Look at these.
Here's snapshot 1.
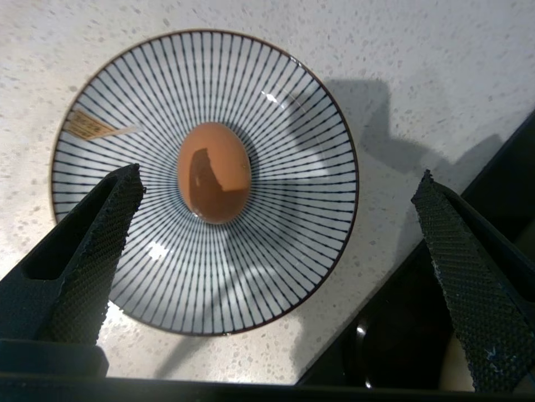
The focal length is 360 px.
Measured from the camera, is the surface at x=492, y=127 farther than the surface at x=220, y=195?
Yes
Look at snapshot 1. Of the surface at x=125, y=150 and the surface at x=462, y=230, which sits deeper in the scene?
The surface at x=125, y=150
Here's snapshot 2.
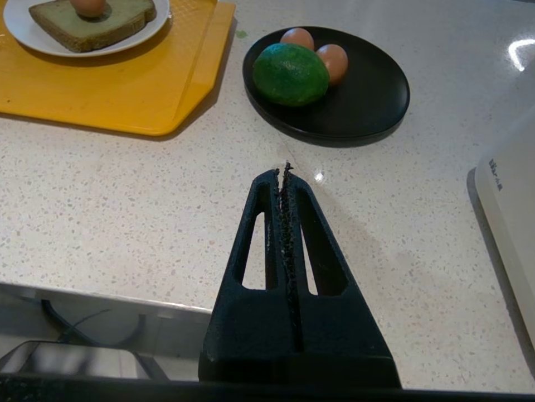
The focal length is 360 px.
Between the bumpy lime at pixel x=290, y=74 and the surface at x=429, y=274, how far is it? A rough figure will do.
Approximately 9 in
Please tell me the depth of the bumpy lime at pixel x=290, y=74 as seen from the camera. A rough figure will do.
Approximately 15 in
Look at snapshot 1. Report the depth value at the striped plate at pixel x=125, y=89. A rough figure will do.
Approximately 8 in
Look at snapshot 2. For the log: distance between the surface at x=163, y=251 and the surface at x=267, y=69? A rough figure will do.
Approximately 8 in
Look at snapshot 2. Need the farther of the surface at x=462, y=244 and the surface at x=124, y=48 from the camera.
The surface at x=124, y=48
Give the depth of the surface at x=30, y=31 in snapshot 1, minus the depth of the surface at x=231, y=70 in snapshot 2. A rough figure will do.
-9 in
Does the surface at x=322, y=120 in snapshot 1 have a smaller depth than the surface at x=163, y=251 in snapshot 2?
Yes
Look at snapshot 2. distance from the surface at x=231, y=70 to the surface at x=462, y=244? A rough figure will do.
Approximately 13 in
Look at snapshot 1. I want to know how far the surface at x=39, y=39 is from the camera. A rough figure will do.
Approximately 9 in
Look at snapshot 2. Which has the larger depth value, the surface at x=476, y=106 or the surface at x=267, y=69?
The surface at x=476, y=106
